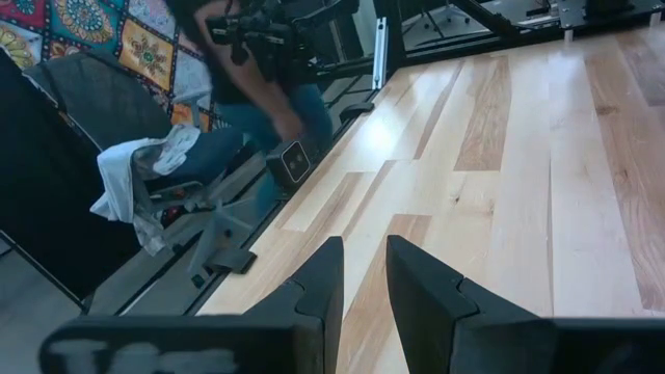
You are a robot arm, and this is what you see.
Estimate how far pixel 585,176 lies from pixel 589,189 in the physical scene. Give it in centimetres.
2.0cm.

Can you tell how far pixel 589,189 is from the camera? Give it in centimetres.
28.7cm.

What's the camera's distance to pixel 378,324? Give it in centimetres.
24.4cm.

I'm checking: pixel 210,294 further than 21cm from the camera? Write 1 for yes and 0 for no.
1

